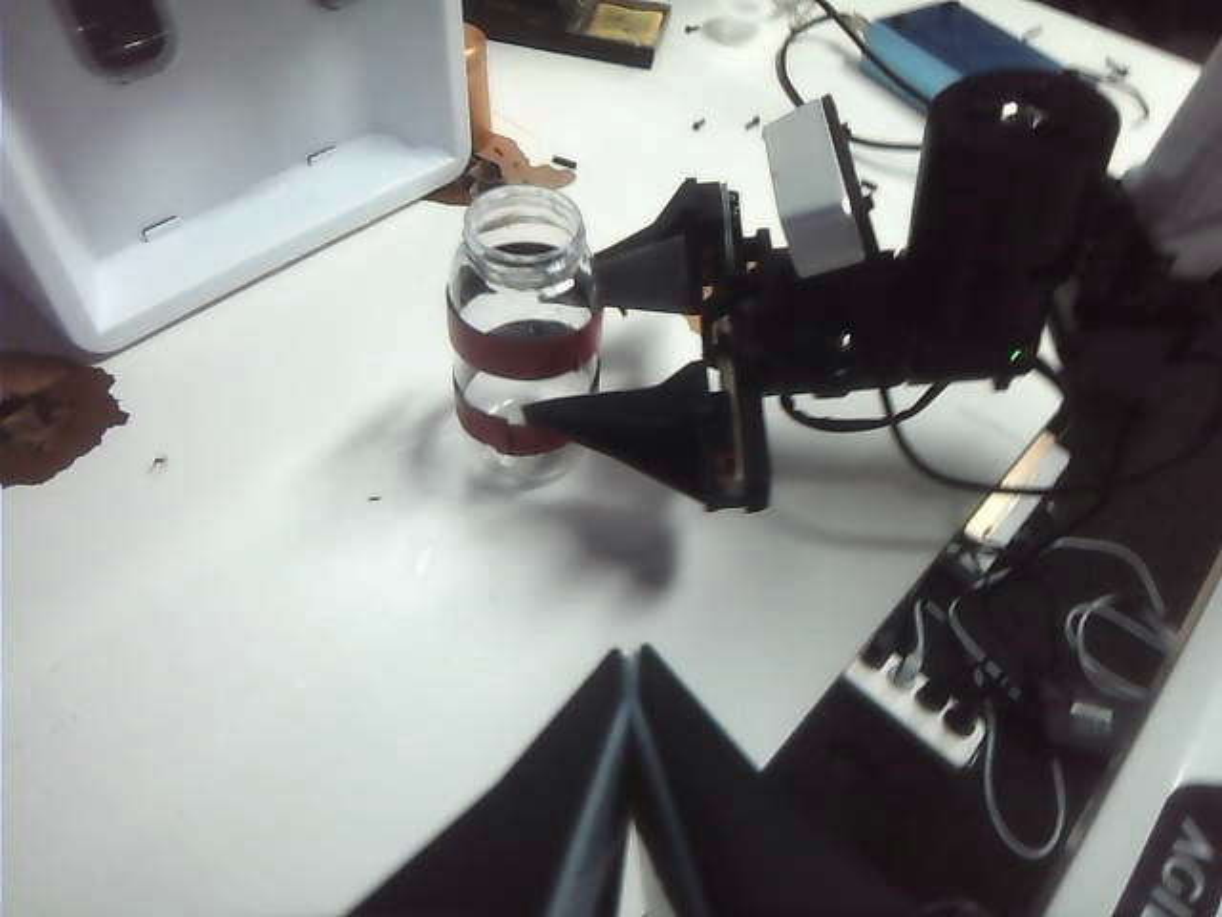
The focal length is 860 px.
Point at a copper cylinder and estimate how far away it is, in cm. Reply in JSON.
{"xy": [472, 39], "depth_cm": 52.8}
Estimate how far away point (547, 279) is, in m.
0.321
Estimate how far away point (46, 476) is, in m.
0.392
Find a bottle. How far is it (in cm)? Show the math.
Pixel: (524, 310)
Edges: (451, 337), (600, 337)
Apparent size = 600 − 451 = 149 px
True size ≈ 5.9 cm
Distance from the camera = focal length × true size / apparent size = 860 × 5.9 / 149 = 34.1 cm
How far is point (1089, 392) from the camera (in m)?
0.351
